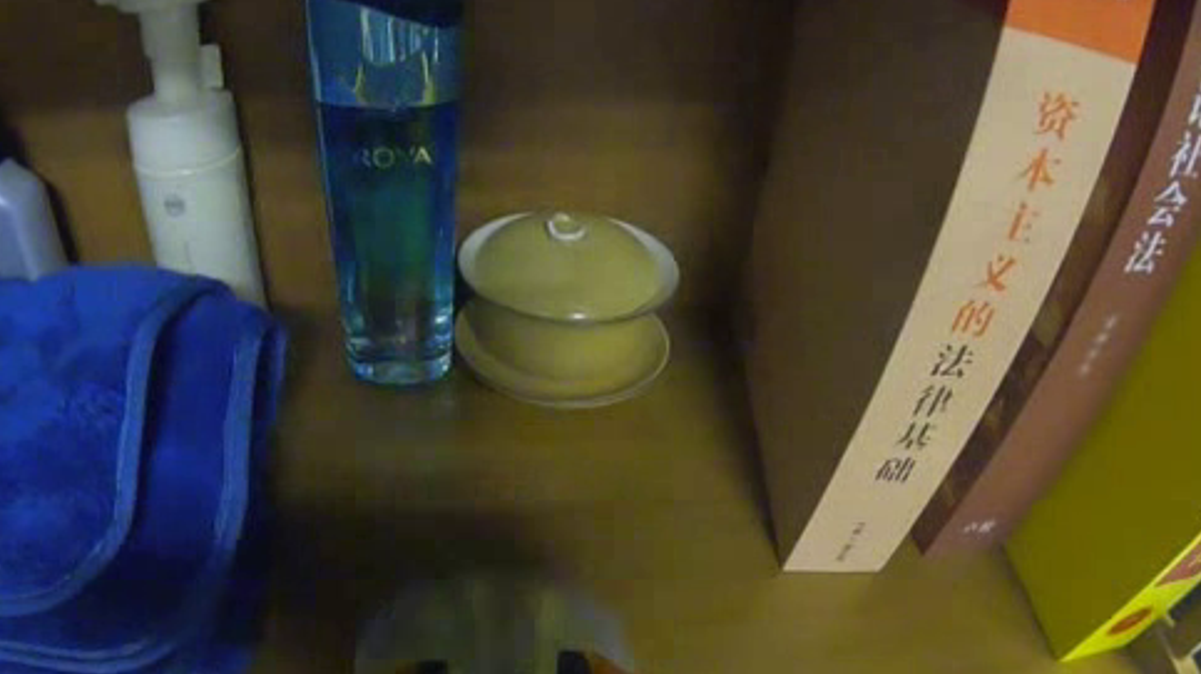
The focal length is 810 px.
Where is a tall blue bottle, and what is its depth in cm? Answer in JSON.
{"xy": [386, 185], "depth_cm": 27.4}
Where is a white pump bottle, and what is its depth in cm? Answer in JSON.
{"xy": [187, 147], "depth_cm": 28.0}
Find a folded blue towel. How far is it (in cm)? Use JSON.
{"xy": [13, 498], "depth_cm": 19.1}
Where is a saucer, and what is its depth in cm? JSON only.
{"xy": [570, 394], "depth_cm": 31.7}
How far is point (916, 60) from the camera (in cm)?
17.7
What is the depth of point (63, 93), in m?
0.296
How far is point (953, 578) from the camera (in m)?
0.253
